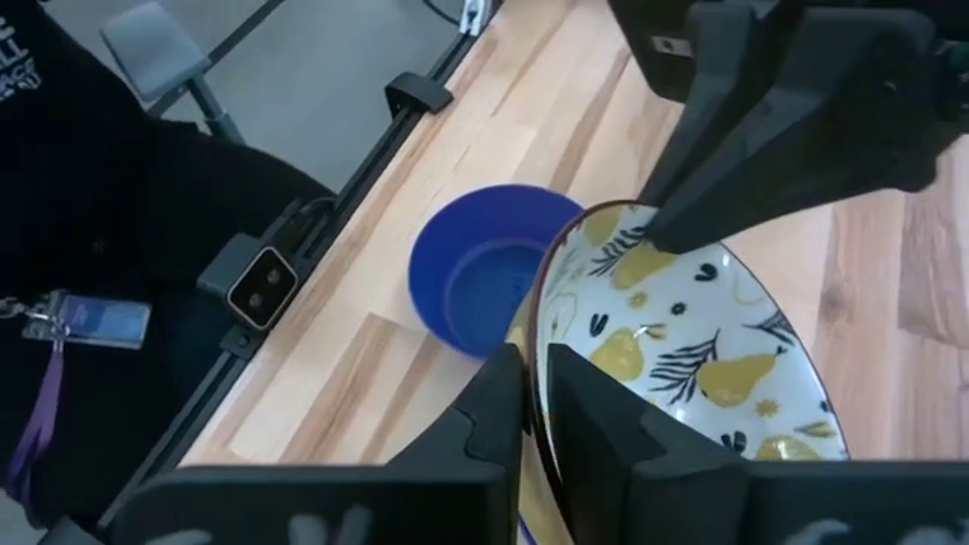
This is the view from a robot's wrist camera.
**How far away is the pear-print bowl at <671, 318> from the hand's fingertips?
[A] 161 mm
[B] 63 mm
[C] 39 mm
[D] 101 mm**
[B]

**I'm aiming for the blue bowl at <482, 242>: left or right from here?
[A] left
[B] right**
[A]

**What forward distance along the approach axis separates the fingertips from the blue bowl at <482, 242>?
[A] 221 mm
[B] 102 mm
[C] 22 mm
[D] 47 mm**
[A]

